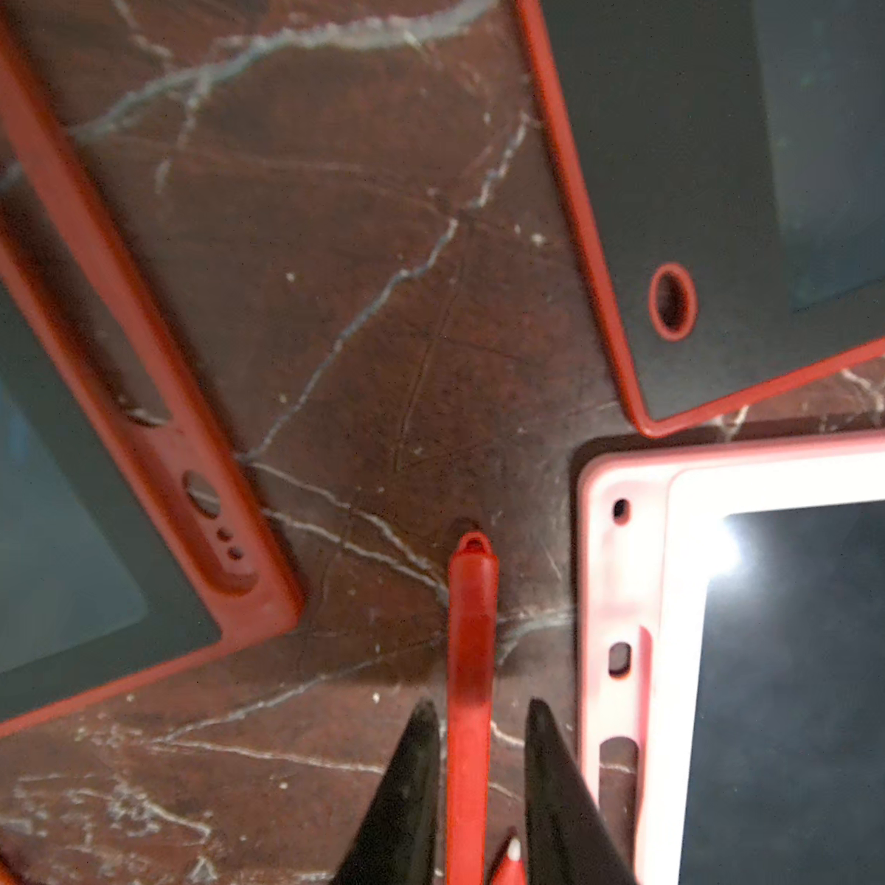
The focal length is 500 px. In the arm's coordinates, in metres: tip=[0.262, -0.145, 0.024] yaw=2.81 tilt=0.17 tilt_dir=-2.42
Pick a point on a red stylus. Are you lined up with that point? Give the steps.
Red stylus: at (473, 576)
Going straight down, the gripper lands at: (478, 704)
Error right in the image ≈ -0.001 m
Error up in the image ≈ 0.028 m
Image right, in the arm's axes = (cos(yaw), sin(yaw)) = (cos(2.81), sin(2.81)) = (-0.946, 0.326)
Image up, in the arm's axes = (-sin(yaw), cos(yaw)) = (-0.326, -0.946)
Move = error right * image right + error up * image up = -0.001 * (-0.946, 0.326) + 0.028 * (-0.326, -0.946) = (-0.008, -0.027) m
Target = tip + move = (0.262, -0.145) + (-0.008, -0.027) = (0.254, -0.172) m
Distance to move = sqrt((-0.008)^2 + (-0.027)^2) = 0.028 m
Lined up (within 0.02 m)? 0.028 >= 0.02, so no
